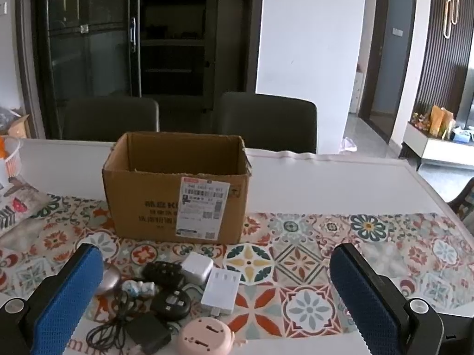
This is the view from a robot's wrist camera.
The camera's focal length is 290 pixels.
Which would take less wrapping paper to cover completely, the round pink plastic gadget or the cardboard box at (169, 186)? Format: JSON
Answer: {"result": "the round pink plastic gadget"}
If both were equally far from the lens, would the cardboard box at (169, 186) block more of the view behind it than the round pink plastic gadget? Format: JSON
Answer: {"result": "yes"}
